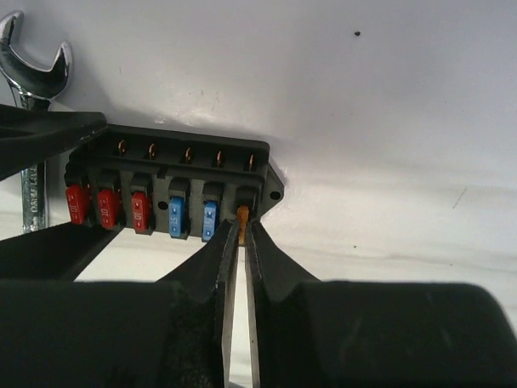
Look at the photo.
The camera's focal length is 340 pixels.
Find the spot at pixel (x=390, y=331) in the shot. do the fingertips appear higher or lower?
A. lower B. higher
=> B
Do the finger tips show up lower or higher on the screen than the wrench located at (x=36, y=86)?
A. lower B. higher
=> A
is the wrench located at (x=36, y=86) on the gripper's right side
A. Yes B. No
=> B
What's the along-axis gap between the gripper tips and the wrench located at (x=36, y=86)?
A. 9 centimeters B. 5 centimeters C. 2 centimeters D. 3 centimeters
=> B
